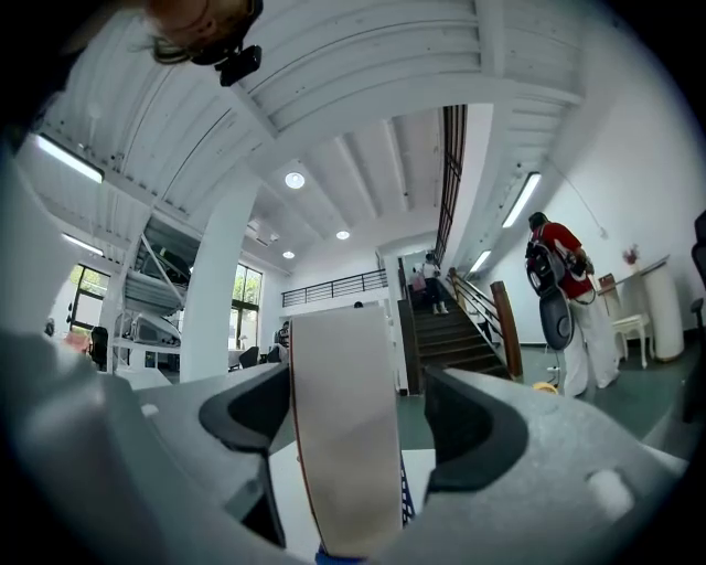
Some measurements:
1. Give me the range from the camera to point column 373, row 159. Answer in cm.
507 centimetres
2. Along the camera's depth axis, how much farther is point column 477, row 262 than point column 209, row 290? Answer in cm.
282 centimetres
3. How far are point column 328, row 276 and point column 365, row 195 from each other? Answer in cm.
409 centimetres
